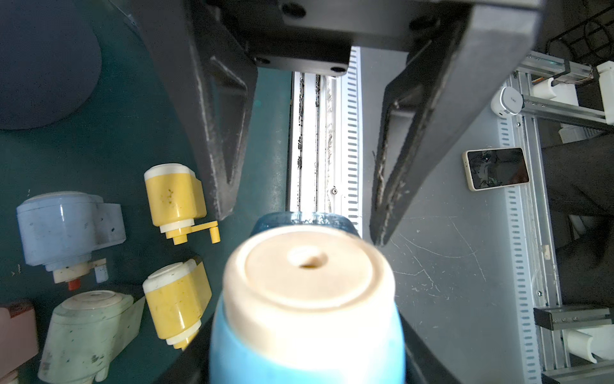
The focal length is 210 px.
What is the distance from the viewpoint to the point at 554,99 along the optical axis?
0.504 m

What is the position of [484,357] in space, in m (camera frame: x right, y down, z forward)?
(0.328, 0.292, 0.389)

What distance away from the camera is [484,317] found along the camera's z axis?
0.400 metres

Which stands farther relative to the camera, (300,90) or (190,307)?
(300,90)

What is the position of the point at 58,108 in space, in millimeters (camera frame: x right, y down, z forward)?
(-316, -93, 276)

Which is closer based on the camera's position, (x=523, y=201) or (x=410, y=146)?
(x=410, y=146)

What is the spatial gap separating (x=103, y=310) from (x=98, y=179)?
17.0 centimetres

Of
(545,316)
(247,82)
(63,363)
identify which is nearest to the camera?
(247,82)

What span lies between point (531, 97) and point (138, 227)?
2.607 ft

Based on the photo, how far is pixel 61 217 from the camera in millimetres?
213

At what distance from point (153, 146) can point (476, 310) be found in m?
0.609

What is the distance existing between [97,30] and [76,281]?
33.2cm

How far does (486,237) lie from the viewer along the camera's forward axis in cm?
42.6

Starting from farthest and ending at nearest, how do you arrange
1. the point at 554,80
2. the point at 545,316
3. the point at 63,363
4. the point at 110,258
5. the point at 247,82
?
1. the point at 554,80
2. the point at 545,316
3. the point at 110,258
4. the point at 63,363
5. the point at 247,82

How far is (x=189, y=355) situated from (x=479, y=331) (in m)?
0.531

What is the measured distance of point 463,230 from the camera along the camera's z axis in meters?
0.416

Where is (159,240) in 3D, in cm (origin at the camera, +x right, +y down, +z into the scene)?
(-20.2, 7.2, 30.1)

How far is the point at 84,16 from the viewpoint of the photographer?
0.318 meters

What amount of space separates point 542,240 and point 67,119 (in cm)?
87.3

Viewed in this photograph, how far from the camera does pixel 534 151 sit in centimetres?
49.2

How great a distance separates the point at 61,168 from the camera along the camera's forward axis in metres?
0.286

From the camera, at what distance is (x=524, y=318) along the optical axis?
1.382ft

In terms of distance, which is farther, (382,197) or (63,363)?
(63,363)
